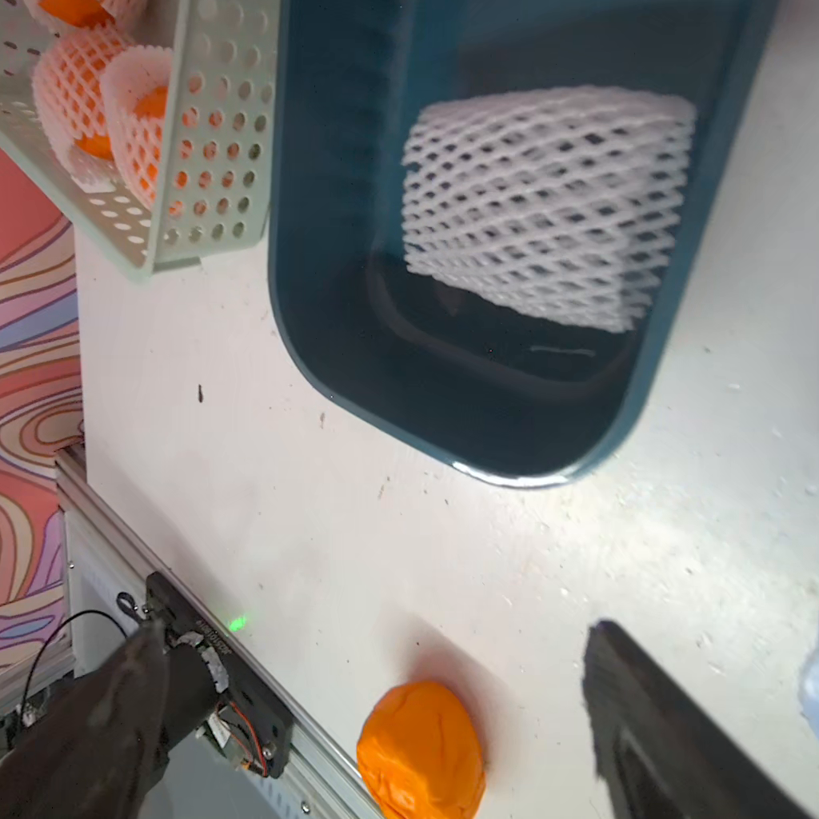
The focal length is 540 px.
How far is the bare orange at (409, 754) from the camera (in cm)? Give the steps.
Actual span ≈ 7.3 cm
Endpoints: (356, 754), (485, 754)
Span in pixels = 485 - 356 = 129 px
Depth = focal length * actual span / span in pixels = 540 * 7.3 / 129 = 30.6 cm
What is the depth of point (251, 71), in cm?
26.9
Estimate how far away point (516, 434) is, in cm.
20.8
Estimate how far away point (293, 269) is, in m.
0.252
